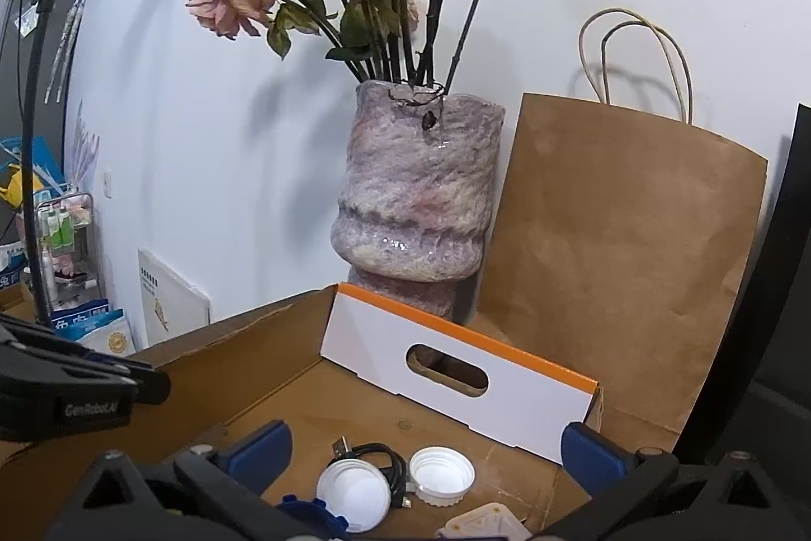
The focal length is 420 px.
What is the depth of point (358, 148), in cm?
30.1
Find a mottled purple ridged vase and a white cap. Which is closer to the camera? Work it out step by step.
Mottled purple ridged vase: at (415, 196), depth: about 29.4 cm
White cap: at (443, 474), depth: about 25.3 cm
Comparison: 25.3 < 29.4
Closer to the camera: white cap
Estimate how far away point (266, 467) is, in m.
0.108
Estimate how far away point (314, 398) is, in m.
0.319
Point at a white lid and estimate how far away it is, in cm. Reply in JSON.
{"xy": [353, 489], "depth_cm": 21.5}
